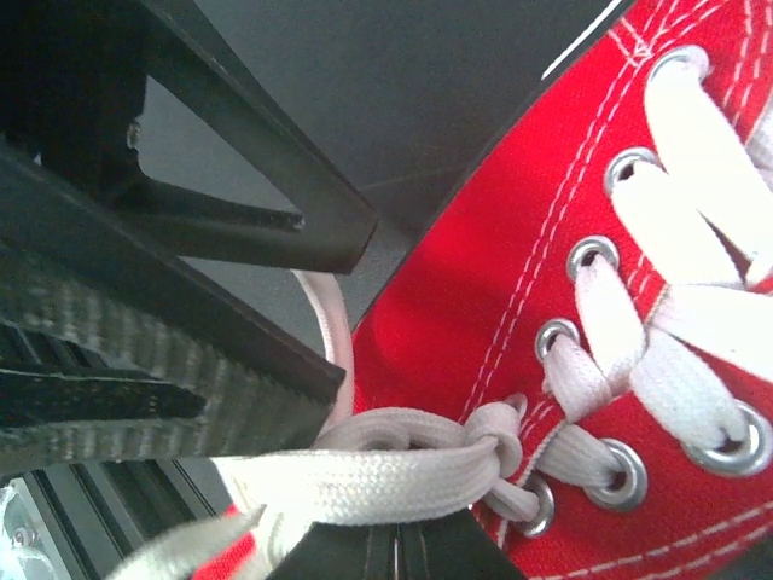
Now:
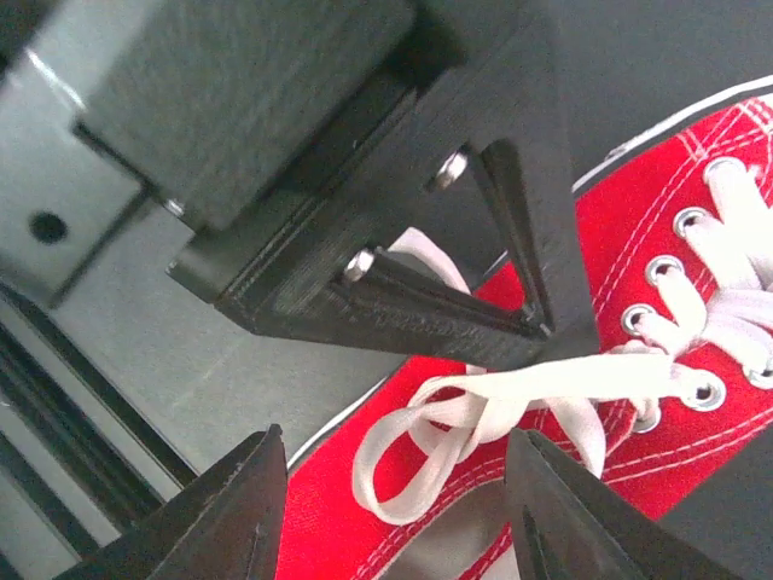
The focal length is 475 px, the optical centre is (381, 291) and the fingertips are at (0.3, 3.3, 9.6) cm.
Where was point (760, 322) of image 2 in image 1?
[713, 348]
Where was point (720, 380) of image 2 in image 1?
[641, 458]
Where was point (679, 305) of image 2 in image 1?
[598, 323]
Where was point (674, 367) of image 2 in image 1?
[573, 436]
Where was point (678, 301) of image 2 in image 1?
[597, 315]
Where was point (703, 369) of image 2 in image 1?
[617, 439]
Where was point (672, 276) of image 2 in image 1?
[598, 270]
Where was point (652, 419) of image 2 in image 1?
[537, 519]
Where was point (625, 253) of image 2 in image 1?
[541, 239]
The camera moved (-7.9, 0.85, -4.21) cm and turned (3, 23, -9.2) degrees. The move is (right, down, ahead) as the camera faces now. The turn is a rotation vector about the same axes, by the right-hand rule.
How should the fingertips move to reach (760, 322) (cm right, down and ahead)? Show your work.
Match in image 1: (713, 348)
Lens distortion: small
With the camera's turn undone = (713, 348) rotated by (-3, -23, 9.2) degrees = (471, 393)
Parallax in x = 471 - 760 = -289 px
Pixels from centre = 471 - 381 = 90 px
Depth = (focal length * move right - pixels from centre * move ahead) / parallax = (475 * (-7.9) - 90 * (-4.21)) / (-289) = (-3752.5 - (-378.9)) / (-289) = -3373.6 / (-289) = 11.7 cm
Right of the camera ≈ 9.5 cm
Down from the camera ≈ 0.8 cm
From the fingertips = (right, down, depth) - fingertips = (9.5, 0.8, 11.7) - (0.3, 3.3, 9.6) = (9.2, -2.5, 2.1) cm
Between the fingers? no
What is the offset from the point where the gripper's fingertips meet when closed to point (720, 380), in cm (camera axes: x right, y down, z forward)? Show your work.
Match in image 1: (641, 458)
Lens distortion: small
With the camera's turn undone = (641, 458) rotated by (-3, -23, 9.2) degrees = (404, 488)
Parallax in x = 404 - 720 = -316 px
Pixels from centre = 404 - 381 = 23 px
Depth = (focal length * move right - pixels from centre * move ahead) / parallax = (475 * (-7.9) - 23 * (-4.21)) / (-316) = (-3752.5 - (-96.83)) / (-316) = -3655.67 / (-316) = 11.6 cm
Right of the camera = (x - centre x) * depth / focal length = (720 - 381) * 11.6 / 475 = 8.3 cm
Down from the camera = (y - centre y) * depth / focal length = (380 - 291) * 11.6 / 475 = 2.2 cm
From the fingertips = (right, down, depth) - fingertips = (8.3, 2.2, 11.6) - (0.3, 3.3, 9.6) = (8.0, -1.1, 2.0) cm
Between the fingers? no
